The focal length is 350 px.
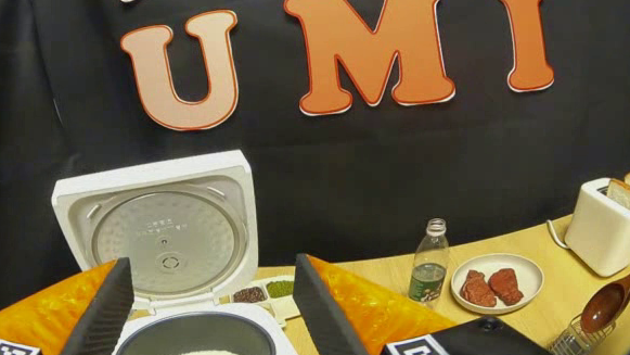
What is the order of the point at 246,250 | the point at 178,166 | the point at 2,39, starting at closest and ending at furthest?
1. the point at 178,166
2. the point at 246,250
3. the point at 2,39

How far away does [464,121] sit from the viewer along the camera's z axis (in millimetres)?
751

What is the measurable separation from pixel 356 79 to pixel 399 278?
50.4cm

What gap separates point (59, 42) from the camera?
778 mm

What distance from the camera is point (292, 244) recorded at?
0.909m

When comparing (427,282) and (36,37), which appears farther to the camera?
(36,37)

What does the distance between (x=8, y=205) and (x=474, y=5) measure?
4.234ft

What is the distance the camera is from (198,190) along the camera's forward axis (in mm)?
377

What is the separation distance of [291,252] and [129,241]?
57.3 centimetres

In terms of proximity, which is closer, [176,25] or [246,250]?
[246,250]

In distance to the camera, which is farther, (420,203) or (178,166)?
(420,203)

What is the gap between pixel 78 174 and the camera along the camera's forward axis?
0.936 m

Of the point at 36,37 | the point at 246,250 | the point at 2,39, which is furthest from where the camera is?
the point at 36,37

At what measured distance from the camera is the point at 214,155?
37.9 centimetres

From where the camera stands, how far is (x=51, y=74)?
82.1 centimetres

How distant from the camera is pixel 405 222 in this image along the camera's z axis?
84.2cm

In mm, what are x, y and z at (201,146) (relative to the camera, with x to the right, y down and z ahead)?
(-291, -90, 850)

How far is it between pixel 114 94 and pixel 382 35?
0.749 m

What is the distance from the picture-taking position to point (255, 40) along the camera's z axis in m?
0.741

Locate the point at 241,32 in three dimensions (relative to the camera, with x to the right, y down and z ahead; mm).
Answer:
(-161, -388, 736)

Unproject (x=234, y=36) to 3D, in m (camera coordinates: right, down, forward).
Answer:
(-0.178, -0.378, 0.741)

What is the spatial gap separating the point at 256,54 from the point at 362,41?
25.2cm

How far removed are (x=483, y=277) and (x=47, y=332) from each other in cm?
73.8
